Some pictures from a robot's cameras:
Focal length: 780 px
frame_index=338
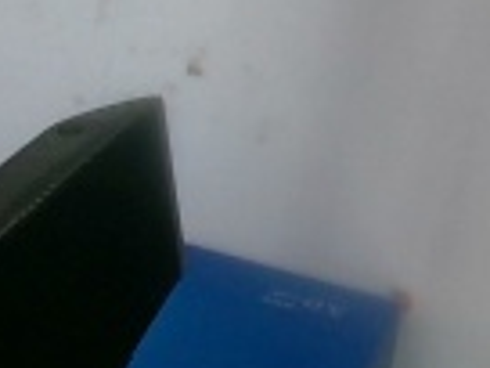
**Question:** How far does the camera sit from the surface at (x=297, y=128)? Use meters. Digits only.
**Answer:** 0.348

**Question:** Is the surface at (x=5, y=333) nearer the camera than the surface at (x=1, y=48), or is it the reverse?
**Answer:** surface at (x=5, y=333)

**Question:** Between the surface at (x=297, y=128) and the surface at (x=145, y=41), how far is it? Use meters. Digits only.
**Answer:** 0.078

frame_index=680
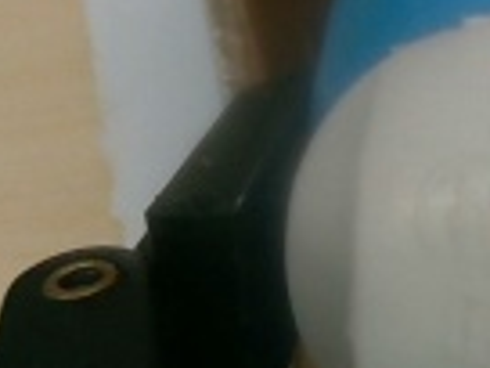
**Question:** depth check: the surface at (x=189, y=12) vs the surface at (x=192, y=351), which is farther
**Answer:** surface at (x=189, y=12)

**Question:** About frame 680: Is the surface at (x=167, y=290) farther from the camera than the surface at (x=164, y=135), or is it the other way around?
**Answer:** surface at (x=164, y=135)

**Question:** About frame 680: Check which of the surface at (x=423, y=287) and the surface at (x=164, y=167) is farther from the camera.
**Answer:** surface at (x=164, y=167)

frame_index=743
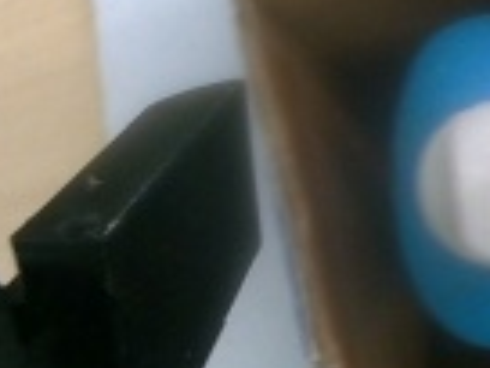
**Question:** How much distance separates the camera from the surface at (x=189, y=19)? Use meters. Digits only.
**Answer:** 0.401

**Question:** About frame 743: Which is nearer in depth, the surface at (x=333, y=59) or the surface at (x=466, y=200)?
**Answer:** surface at (x=466, y=200)

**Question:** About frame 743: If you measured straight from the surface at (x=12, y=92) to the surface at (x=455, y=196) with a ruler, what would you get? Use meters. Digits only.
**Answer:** 0.348

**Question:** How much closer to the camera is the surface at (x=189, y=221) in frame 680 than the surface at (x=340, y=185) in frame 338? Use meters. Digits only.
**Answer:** 0.268

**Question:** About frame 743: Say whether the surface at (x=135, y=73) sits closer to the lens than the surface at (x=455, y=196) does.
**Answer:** Nope.

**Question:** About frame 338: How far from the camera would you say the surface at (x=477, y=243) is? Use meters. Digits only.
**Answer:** 0.329

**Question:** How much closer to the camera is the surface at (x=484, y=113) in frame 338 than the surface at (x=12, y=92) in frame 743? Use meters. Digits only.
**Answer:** 0.136

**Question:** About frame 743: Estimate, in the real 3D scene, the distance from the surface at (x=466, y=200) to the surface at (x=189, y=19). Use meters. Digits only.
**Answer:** 0.278

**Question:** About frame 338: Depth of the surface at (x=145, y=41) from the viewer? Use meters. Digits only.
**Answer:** 0.365

